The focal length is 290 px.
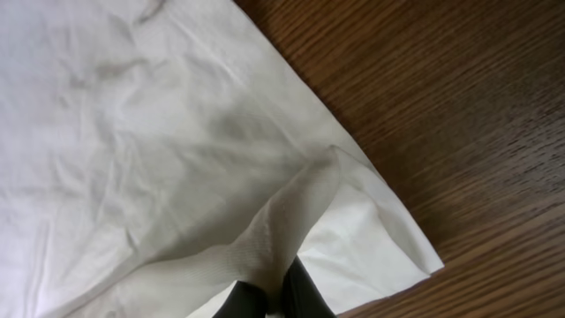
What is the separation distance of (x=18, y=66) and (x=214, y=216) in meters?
0.150

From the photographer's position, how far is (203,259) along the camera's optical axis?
17.6cm

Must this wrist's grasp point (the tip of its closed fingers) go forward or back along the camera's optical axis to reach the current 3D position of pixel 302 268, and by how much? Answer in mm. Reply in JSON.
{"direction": "back", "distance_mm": 18}

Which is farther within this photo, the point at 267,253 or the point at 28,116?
the point at 28,116

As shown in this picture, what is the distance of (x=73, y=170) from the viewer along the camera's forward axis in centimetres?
18.3

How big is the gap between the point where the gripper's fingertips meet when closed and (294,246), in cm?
0.8

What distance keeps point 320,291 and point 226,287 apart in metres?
0.058

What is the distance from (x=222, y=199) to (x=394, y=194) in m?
0.094

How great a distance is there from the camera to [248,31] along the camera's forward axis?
143 mm

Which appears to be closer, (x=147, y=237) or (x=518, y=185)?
(x=518, y=185)

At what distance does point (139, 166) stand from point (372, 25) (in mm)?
151

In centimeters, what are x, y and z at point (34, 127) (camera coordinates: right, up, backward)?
(-15.5, 1.9, -18.0)

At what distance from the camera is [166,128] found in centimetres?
16.4

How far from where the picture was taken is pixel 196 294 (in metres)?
0.183

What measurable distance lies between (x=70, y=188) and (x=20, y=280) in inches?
3.81

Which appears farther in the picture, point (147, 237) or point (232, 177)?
point (147, 237)

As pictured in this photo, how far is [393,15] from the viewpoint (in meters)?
0.131

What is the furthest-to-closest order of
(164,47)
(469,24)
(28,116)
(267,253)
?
(28,116) → (164,47) → (469,24) → (267,253)

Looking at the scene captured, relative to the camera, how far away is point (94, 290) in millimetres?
203

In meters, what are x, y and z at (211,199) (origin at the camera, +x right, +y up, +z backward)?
(-0.040, -0.024, -0.168)

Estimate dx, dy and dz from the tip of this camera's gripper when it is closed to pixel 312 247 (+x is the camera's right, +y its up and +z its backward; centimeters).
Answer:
(1.9, -1.6, -6.6)

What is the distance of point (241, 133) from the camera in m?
0.156

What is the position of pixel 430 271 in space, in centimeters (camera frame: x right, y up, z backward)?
(8.2, -6.2, -15.5)

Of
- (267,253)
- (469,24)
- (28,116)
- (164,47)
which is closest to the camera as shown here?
(267,253)

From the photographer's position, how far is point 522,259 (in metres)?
0.146

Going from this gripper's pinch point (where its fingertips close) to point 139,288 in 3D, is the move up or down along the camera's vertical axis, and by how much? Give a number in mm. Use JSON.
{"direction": "down", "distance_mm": 53}

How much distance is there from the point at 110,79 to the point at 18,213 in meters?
0.126
